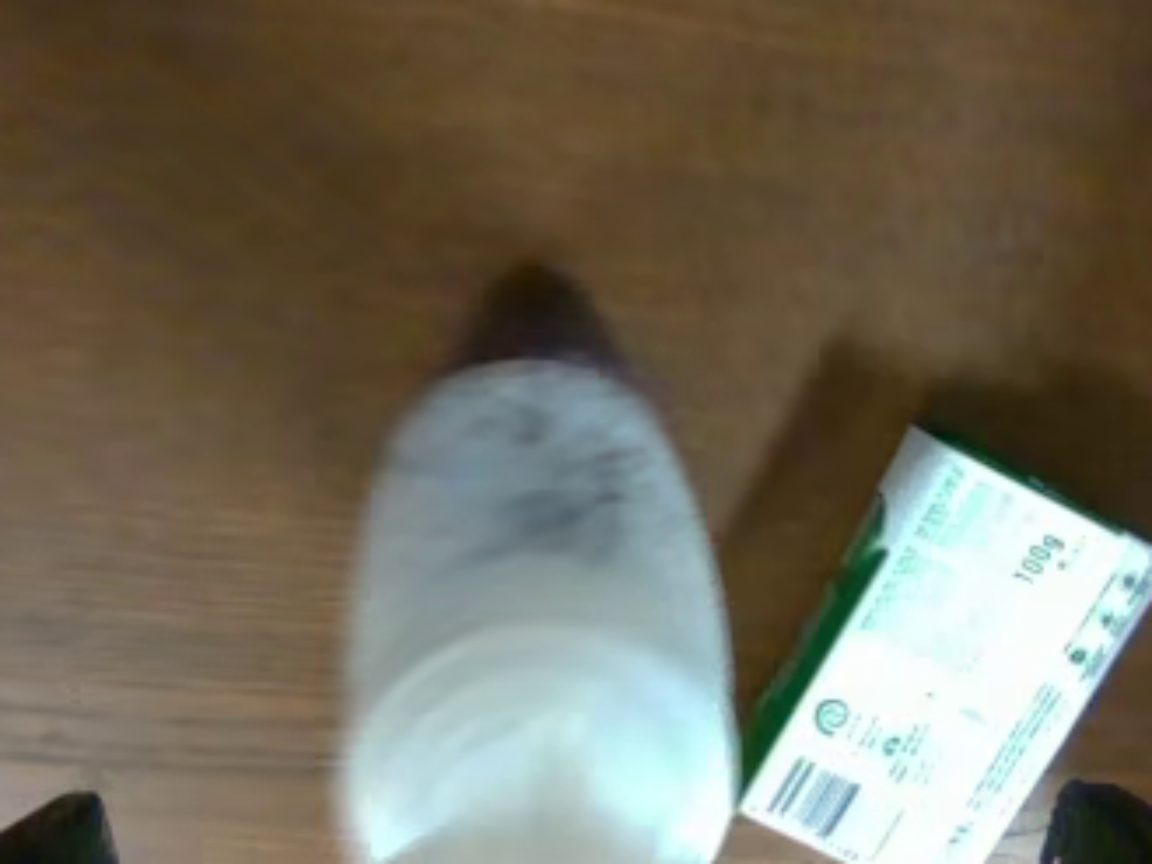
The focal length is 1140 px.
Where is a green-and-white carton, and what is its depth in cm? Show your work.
Location: (989, 599)
Edge pixels: (843, 857), (1045, 489)
Apparent span = sqrt((1045 - 843)^2 + (857 - 489)^2) = 420 px
Actual span ≈ 8.5 cm
Depth = focal length * actual span / apparent span = 1140 * 8.5 / 420 = 23.1 cm
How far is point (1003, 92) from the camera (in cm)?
22.7
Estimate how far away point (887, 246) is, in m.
0.233
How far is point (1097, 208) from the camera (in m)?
0.233
